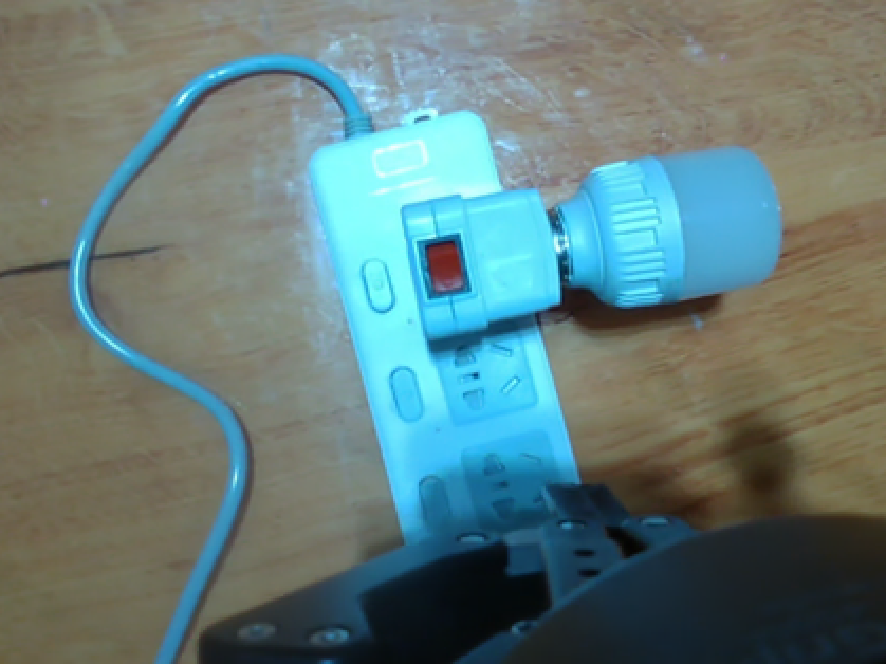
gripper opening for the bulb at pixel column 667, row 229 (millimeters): 46
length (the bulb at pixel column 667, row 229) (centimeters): 7.1
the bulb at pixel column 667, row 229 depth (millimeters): 298
